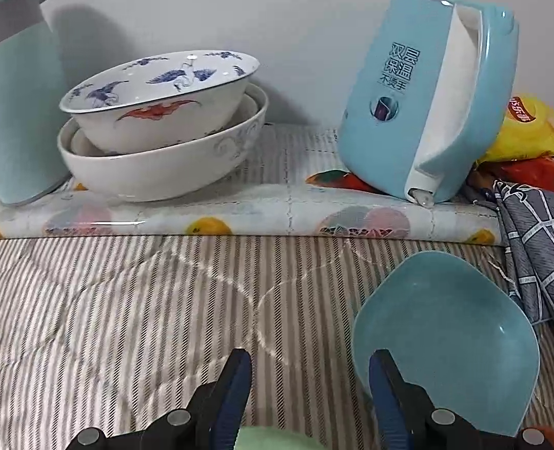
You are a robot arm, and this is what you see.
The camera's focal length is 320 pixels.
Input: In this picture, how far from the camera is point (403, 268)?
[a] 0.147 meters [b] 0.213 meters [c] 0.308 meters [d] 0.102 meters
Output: b
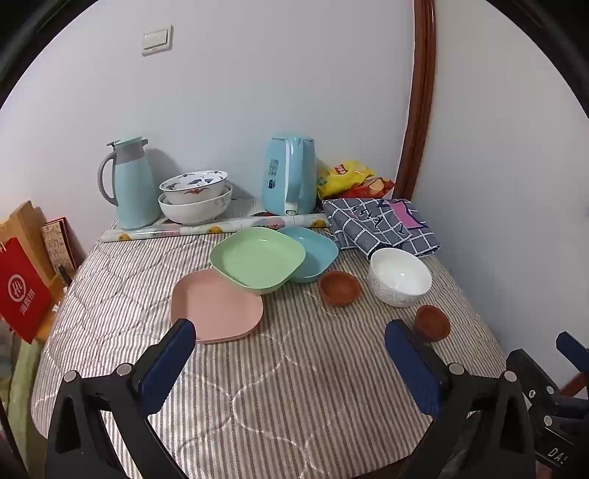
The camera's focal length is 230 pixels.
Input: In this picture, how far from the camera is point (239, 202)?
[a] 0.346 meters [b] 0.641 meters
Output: b
